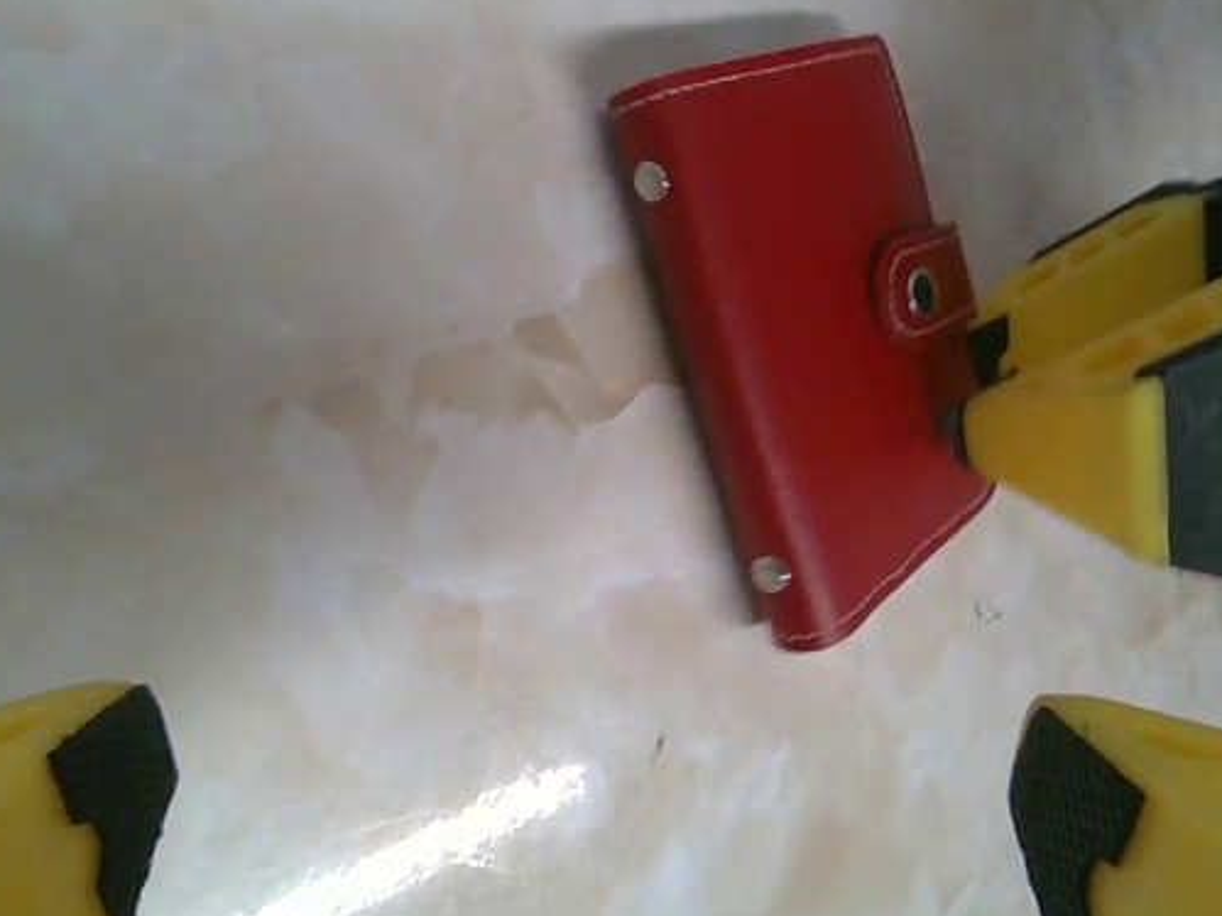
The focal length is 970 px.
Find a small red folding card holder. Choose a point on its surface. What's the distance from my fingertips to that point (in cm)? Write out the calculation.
Where the fingertips would meet: pixel (587, 737), depth ≈ 9.4 cm
Small red folding card holder: pixel (816, 280), depth ≈ 17.7 cm
Forward = object depth - fingertip depth = 17.7 - 9.4 = 8.3 cm
Right of the fingertips ≈ 4.3 cm
Down from the fingertips ≈ -5.4 cm
Straight-line distance = √(forward² + right² + down²) = √(8.3² + 4.3² + (-5.4)²) = 10.8 cm
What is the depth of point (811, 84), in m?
0.183
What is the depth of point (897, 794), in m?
0.210
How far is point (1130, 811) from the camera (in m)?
0.077
